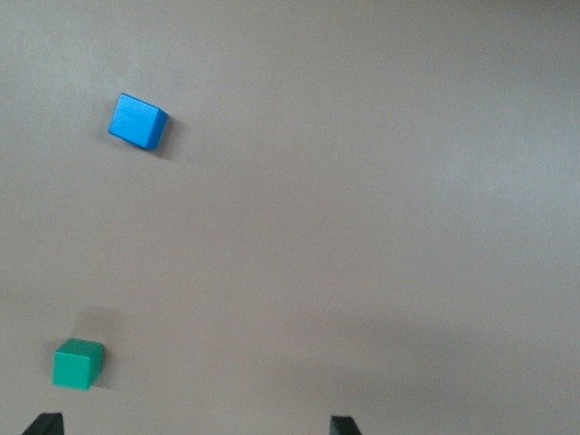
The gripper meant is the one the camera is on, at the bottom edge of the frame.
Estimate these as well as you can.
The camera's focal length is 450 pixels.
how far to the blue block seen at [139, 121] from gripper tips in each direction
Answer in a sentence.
The displacement from the fingertips to the blue block seen at [139, 121] in the end-effector frame is 3.6 inches to the left, 7.1 inches up and 14.9 inches forward.
